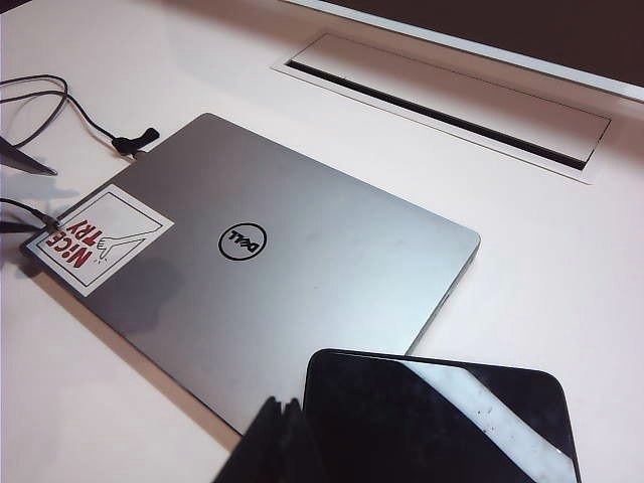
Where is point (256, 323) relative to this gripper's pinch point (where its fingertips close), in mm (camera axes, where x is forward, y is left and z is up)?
(236, 43, -23)

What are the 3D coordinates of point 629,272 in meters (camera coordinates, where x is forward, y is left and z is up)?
(0.364, -0.239, -0.026)

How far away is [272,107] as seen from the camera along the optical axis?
0.536 m

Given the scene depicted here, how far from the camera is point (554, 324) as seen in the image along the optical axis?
1.113ft

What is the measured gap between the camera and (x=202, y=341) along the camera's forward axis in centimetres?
32.5

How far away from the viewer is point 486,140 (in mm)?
475

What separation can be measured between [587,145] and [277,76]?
0.361 meters

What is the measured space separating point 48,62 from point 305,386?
609 millimetres

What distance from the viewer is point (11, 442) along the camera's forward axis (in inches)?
12.10

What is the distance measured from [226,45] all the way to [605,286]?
0.542m

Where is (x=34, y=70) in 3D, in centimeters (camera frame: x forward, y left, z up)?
(62.2, 39.8, 23.0)

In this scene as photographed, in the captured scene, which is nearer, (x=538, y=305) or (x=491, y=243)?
(x=538, y=305)

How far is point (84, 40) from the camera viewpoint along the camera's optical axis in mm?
670

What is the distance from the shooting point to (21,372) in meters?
0.340

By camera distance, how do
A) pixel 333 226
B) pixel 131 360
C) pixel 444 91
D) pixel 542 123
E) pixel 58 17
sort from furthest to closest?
1. pixel 58 17
2. pixel 444 91
3. pixel 542 123
4. pixel 333 226
5. pixel 131 360

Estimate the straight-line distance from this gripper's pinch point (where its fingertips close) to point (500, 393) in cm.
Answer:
23.3

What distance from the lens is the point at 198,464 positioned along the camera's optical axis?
0.291 meters

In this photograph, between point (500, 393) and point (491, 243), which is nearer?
point (500, 393)

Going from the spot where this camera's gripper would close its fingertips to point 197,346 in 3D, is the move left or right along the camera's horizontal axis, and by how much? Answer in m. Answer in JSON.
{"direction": "left", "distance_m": 0.083}

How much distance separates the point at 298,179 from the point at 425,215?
12.1 centimetres

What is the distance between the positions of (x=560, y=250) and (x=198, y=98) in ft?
1.415

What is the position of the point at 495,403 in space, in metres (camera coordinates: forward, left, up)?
(0.284, -0.104, -0.101)

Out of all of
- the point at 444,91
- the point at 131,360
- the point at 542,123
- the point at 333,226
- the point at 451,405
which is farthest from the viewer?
the point at 444,91

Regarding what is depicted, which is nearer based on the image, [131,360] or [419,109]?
[131,360]

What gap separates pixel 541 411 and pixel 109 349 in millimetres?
304

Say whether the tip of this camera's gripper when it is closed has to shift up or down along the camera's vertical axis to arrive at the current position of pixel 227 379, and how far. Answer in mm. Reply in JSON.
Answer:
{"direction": "down", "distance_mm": 56}

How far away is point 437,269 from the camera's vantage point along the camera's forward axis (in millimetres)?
351
